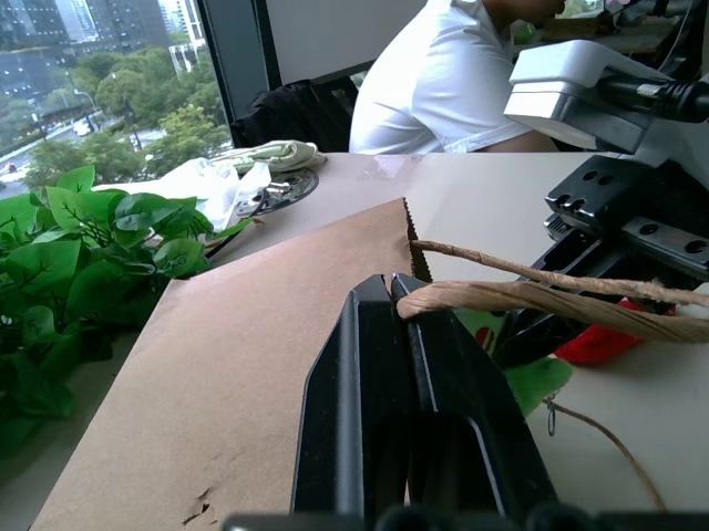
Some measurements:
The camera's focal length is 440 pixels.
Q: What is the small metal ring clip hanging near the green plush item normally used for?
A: Attaching it to something
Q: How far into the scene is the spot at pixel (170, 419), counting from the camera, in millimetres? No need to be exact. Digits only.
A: 151
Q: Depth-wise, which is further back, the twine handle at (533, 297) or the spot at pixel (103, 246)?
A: spot at pixel (103, 246)
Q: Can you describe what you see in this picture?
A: A black gripper holds a twisted brown cord beside a brown paper item on a pale table, with green leaves on the left, a person in a white shirt behind, and a window looking out on trees and buildings.
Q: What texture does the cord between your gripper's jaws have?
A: Twisted, like rope
